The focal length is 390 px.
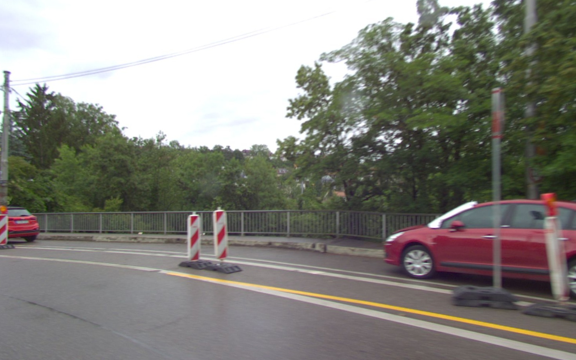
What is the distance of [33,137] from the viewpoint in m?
48.6

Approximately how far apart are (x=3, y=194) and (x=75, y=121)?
42.3m

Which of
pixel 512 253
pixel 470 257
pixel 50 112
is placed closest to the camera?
pixel 512 253

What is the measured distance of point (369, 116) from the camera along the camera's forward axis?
1086 centimetres

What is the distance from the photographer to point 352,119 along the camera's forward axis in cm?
1089

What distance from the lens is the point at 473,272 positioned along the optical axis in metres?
6.67

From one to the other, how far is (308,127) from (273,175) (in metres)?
30.3

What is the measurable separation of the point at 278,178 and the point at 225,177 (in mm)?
6046

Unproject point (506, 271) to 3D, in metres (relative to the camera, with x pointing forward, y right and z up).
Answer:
(6.33, 3.54, -1.44)

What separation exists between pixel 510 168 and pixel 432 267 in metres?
6.26

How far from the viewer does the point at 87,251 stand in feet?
40.8

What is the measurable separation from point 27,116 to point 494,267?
2280 inches

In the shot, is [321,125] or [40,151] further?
[40,151]

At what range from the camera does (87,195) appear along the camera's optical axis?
39297mm

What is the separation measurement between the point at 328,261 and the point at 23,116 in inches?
2073

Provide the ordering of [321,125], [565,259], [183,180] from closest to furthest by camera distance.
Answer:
[565,259] < [321,125] < [183,180]

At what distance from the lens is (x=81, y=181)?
37.5 metres

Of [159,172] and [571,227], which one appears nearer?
[571,227]

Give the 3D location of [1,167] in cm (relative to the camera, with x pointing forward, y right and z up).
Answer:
(2307, -1699, 71)

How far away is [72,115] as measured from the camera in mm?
66452

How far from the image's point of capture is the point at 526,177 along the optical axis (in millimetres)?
10825

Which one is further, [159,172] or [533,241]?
[159,172]

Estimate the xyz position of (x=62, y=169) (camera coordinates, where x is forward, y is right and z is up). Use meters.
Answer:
(43.50, -25.16, 1.11)
